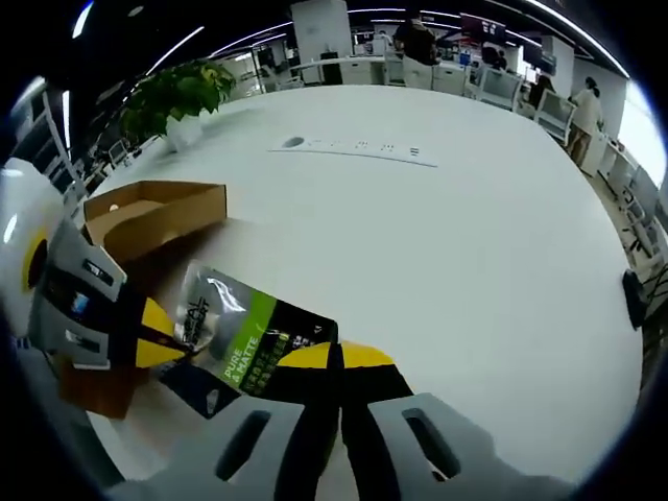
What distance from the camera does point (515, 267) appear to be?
6.36 inches

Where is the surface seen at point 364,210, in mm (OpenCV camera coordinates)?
(31, -39, 230)

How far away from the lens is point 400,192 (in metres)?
0.242

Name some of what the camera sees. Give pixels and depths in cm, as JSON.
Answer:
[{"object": "open cardboard box", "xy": [152, 215], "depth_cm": 13.8}, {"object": "pouch", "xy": [251, 333], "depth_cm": 14.2}, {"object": "potted plant", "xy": [180, 99], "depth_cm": 38.1}]

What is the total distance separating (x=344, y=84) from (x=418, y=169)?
2.958m

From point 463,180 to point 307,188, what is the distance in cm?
20.8

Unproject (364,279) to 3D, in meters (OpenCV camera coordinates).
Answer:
(0.024, 0.027, 0.179)

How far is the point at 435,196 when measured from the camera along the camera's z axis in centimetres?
23.2

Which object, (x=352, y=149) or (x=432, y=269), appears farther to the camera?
(x=352, y=149)

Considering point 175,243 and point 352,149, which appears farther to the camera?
point 352,149

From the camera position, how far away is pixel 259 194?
0.275m

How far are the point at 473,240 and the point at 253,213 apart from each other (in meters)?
0.247

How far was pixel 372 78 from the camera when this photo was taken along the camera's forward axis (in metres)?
2.212

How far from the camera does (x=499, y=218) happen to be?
0.201 meters

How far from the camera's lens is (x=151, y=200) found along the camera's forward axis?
299mm

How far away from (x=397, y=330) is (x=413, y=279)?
46 millimetres

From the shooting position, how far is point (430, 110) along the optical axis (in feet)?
1.446

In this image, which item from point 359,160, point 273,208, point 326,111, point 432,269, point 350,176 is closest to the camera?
point 432,269
